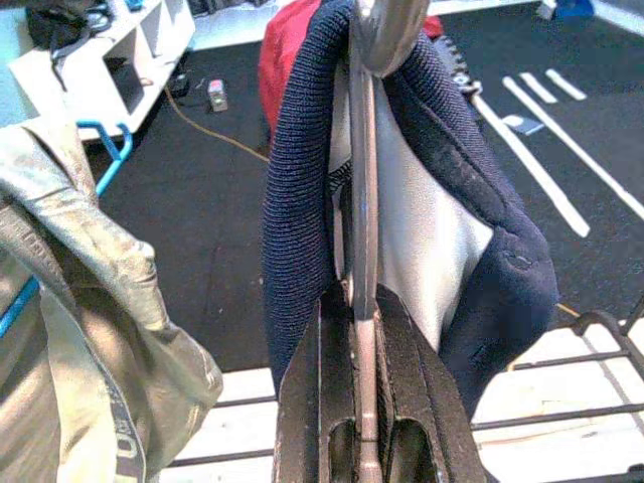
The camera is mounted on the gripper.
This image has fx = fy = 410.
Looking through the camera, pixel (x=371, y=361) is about 3.1 in away.
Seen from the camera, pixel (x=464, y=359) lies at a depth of 4.9 in.
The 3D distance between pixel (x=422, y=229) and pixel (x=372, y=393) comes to 2.1 in.
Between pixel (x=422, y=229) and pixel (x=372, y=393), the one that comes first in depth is pixel (x=372, y=393).
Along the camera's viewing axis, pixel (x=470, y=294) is 4.7 in out.
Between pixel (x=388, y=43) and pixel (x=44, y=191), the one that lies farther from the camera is pixel (x=44, y=191).
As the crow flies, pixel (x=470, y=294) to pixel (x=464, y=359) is 0.8 in.
